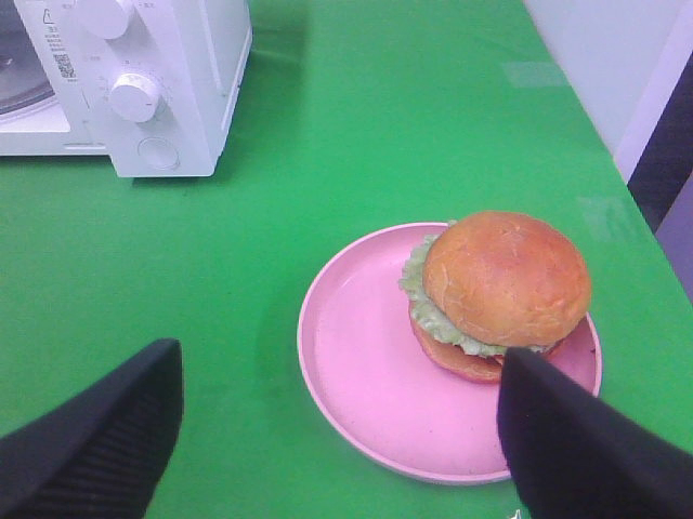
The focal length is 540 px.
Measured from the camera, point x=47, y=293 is 17.5in away.
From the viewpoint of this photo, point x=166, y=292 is 17.4in away.
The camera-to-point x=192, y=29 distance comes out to 17.5in.
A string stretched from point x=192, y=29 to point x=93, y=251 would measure 8.1in.
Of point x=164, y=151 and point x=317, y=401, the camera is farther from point x=164, y=151.
